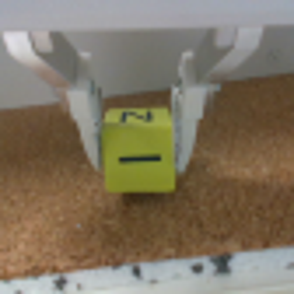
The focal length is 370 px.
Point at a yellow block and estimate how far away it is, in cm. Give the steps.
Pixel: (138, 141)
Edge pixels: (103, 150), (173, 150)
Size in the image = 173 - 103 = 70 px
Real size ≈ 3.3 cm
Distance from the camera = focal length * real size / size in the image = 370 * 3.3 / 70 = 17.4 cm
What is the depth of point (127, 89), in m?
0.413
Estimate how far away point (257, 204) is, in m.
0.165
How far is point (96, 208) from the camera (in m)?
0.176
